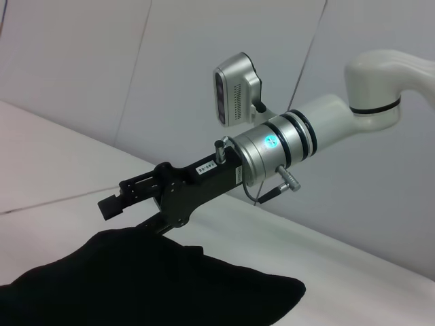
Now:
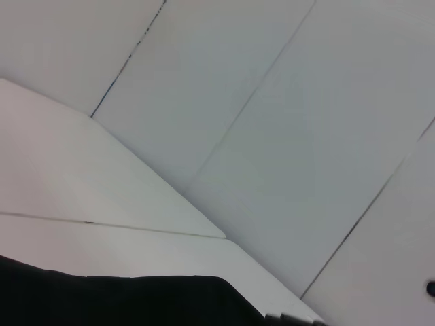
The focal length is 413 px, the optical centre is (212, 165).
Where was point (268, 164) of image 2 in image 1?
[186, 88]
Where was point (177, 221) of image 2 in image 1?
[112, 175]
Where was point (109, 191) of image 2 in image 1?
[28, 170]
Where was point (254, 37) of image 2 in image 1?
out of view
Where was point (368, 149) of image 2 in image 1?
[276, 42]
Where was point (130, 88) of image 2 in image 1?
[16, 51]
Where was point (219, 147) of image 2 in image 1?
[133, 85]
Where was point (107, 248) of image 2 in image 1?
[39, 231]
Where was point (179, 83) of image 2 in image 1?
[66, 30]
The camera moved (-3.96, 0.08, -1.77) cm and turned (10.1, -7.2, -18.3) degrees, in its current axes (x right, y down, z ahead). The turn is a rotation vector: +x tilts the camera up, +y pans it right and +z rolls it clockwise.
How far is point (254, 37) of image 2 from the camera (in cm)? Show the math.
In image 1: out of view, so can't triangulate
Depth ≈ 103.1 cm
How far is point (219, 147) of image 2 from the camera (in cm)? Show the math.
In image 1: (133, 85)
Lens distortion: small
Without the rotation = (133, 85) rotated by (-10.1, 7.2, 18.3) degrees = (203, 146)
Parallax in x = 203 − 219 = -16 px
Pixels from centre = 203 − 212 = -9 px
Depth = (focal length × move right − pixels from centre × move ahead) / parallax = (413 × (-3.96) − (-9) × (-1.77)) / (-16) = (-1635.48 − 15.93) / (-16) = -1651.41 / (-16) = 103.2 cm
